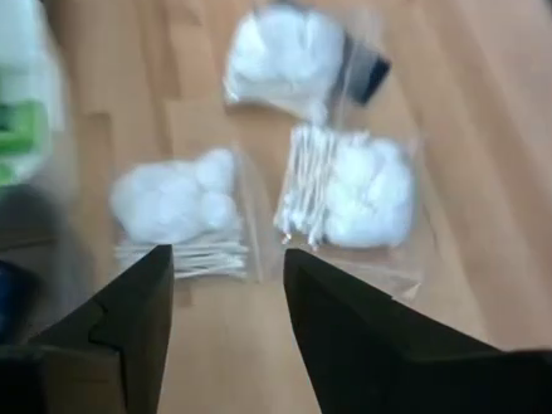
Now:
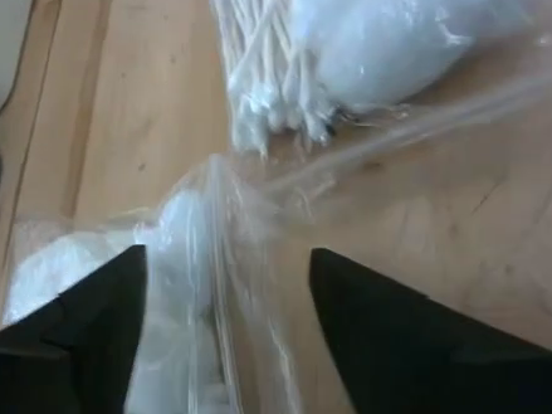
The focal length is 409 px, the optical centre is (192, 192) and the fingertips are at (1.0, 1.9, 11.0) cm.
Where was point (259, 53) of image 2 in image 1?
[301, 196]
